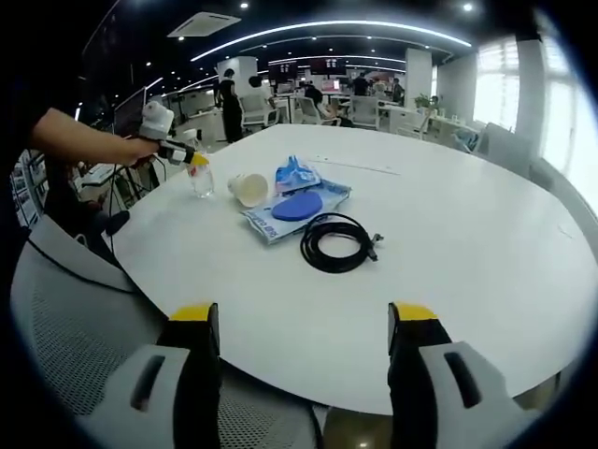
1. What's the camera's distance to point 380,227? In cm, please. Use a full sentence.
The camera is separated from point 380,227 by 34.3 cm.
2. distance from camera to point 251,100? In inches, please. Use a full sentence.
Measured from the camera, point 251,100 is 102.3 in away.
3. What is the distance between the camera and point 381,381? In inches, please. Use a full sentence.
Relative to the camera, point 381,381 sits at a depth of 5.7 in.
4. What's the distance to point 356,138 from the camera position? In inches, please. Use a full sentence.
Point 356,138 lies at roughly 33.1 in from the camera.
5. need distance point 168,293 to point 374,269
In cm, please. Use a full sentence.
A straight line from point 168,293 to point 374,269 would be 31.7 cm long.
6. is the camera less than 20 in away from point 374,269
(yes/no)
Yes.
